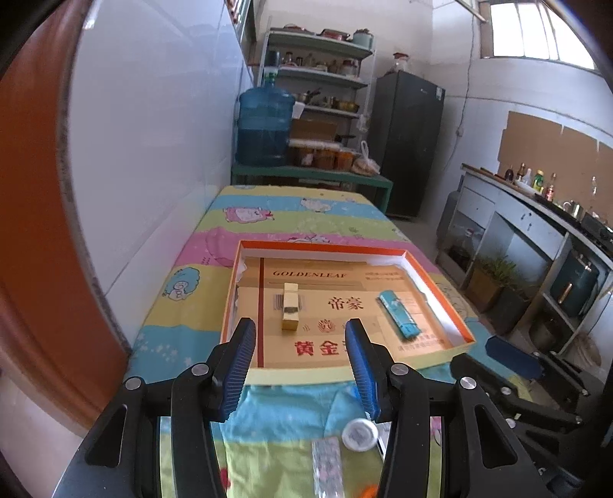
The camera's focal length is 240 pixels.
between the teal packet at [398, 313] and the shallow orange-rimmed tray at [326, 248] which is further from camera The shallow orange-rimmed tray
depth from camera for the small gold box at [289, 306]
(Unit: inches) 10.6 in
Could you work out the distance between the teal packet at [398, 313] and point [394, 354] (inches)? 2.4 in
